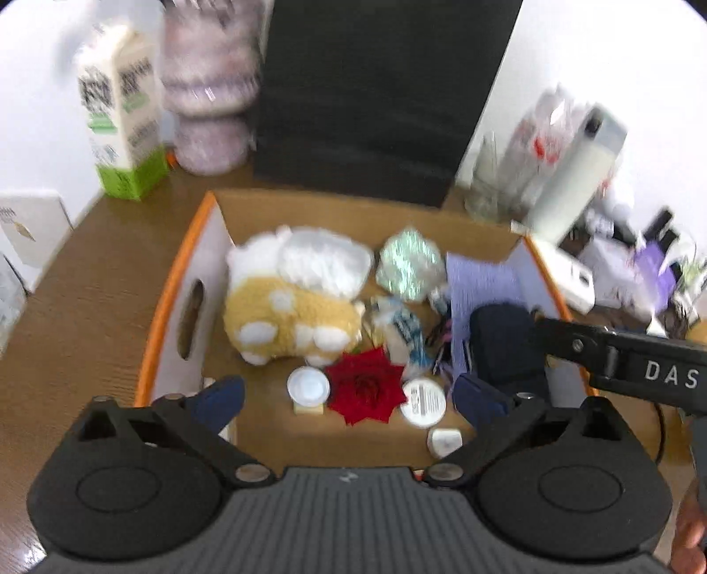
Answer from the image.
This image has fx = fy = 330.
Give a pixel on a small white round lidded jar, and its distance along the optical axis in centimeters. Don't guess: give 'not visible' if it isn't shown. Answer: (308, 387), 23 cm
Where in the image can you see a crumpled greenish shiny wrapper ball? Don't guess: give 'not visible' if it isn't shown. Answer: (410, 262)
i need the depth for the yellow-and-white plush toy
(in centimeters) Round it. Don't guess: give 'not visible' if it isn't shown. Answer: approximately 23 cm
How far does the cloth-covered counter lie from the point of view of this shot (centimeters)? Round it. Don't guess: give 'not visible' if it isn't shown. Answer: not visible
Find the brown wooden desk and give the pixel. Don't guess: give 'not visible' if it isn't shown. Answer: (89, 309)
